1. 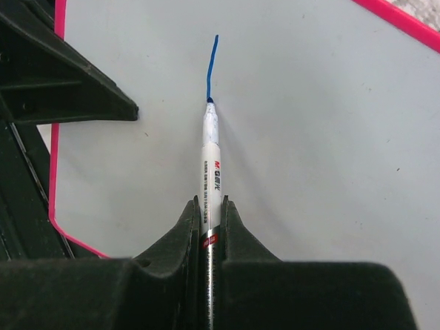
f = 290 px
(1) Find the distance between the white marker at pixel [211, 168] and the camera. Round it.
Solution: 14 centimetres
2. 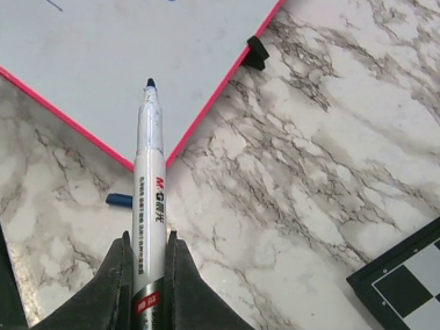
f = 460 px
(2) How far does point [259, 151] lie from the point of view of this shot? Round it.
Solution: 50 centimetres
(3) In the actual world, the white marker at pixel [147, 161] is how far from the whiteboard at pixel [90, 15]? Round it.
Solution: 38 centimetres
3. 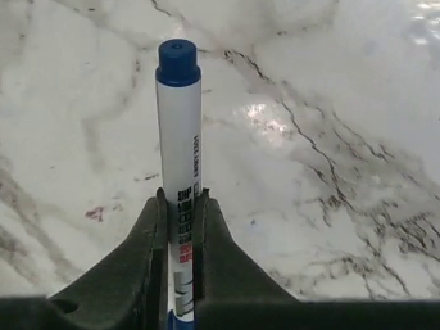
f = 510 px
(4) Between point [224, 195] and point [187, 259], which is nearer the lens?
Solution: point [187, 259]
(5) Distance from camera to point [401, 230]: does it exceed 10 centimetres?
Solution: yes
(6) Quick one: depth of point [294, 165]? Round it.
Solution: 19 centimetres
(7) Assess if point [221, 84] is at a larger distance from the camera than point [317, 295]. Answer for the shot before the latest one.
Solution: yes
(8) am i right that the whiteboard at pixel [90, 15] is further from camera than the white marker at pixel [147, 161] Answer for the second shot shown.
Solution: yes
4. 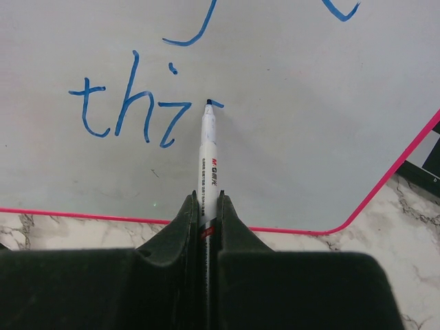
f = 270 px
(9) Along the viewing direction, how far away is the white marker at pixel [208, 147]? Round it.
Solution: 14 centimetres
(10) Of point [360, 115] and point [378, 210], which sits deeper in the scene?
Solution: point [378, 210]
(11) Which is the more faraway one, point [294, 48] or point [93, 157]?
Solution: point [93, 157]
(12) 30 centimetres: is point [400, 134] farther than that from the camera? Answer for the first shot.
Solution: no
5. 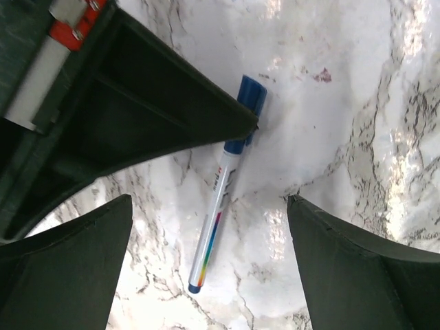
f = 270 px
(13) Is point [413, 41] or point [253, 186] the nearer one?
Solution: point [413, 41]
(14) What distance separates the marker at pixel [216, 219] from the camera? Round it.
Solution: 18 centimetres
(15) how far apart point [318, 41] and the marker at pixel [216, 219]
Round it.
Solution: 12 centimetres
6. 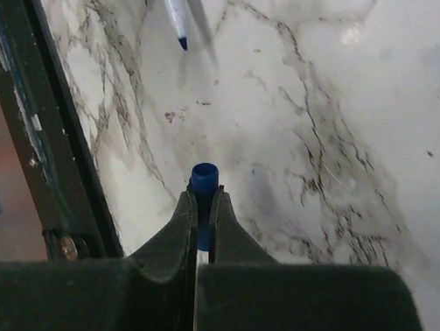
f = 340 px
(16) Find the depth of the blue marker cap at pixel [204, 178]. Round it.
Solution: 14 centimetres
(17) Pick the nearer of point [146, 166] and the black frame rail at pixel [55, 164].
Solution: point [146, 166]
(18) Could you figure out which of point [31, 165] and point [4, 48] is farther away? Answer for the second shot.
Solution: point [31, 165]
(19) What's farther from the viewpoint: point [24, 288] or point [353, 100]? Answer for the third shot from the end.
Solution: point [353, 100]
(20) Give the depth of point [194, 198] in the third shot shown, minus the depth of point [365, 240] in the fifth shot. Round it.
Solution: 5 centimetres
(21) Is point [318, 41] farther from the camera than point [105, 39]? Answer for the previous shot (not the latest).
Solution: yes
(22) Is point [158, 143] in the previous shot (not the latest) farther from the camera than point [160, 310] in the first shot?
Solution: yes
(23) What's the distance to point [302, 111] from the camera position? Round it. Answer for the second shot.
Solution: 53 centimetres
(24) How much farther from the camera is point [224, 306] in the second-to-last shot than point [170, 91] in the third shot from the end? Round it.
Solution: 5 centimetres
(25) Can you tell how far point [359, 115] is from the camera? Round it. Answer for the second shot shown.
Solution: 53 centimetres
